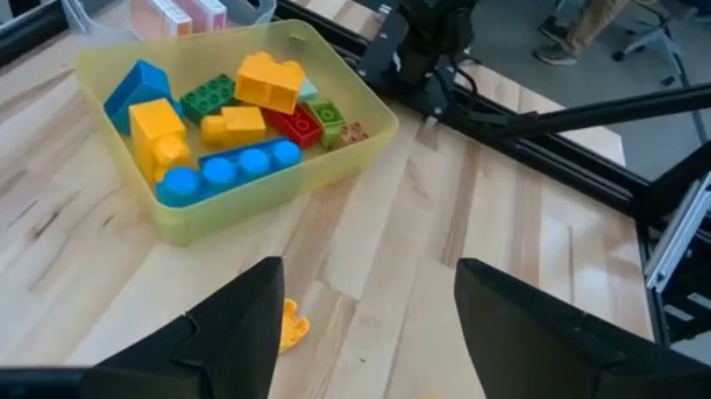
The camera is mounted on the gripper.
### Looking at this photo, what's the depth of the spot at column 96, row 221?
35.4 centimetres, roughly.

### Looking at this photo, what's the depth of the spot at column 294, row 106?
48.3 centimetres, roughly.

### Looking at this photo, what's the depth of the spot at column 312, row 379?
33.9 centimetres, roughly.

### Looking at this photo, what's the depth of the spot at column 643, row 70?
318.2 centimetres, roughly.

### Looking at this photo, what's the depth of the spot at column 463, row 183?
53.7 centimetres, roughly.

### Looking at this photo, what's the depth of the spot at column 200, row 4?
46.3 centimetres, roughly.

